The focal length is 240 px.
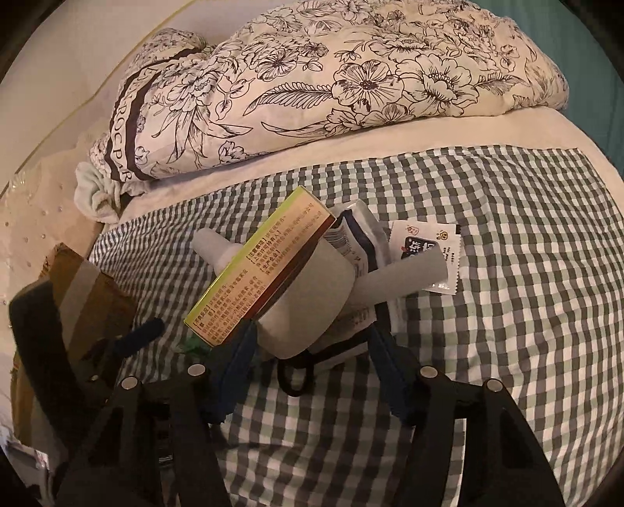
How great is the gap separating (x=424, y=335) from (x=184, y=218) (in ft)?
1.248

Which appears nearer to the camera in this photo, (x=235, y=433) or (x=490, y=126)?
(x=235, y=433)

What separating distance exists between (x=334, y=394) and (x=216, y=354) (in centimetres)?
10.5

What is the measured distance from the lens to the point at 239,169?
0.381m

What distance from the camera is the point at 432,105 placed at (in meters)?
0.272

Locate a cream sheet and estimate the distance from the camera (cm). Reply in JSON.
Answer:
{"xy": [350, 152], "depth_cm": 30.4}

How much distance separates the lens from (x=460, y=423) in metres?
0.107

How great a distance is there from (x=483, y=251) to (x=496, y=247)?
0.048 feet

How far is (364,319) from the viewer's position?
0.145 metres

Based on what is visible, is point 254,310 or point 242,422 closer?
point 254,310

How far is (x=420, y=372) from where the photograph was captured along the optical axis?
7.2 cm

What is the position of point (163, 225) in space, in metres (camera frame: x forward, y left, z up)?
(0.376, 0.271, 0.066)

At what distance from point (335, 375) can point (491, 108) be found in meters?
0.442

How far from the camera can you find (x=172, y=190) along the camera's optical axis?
467 millimetres

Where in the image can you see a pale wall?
(70, 59)

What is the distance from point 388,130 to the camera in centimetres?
30.9

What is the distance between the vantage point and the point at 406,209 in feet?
0.715

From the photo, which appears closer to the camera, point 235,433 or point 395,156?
point 235,433

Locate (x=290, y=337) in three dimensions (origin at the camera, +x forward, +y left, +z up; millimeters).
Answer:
(122, 11, -39)
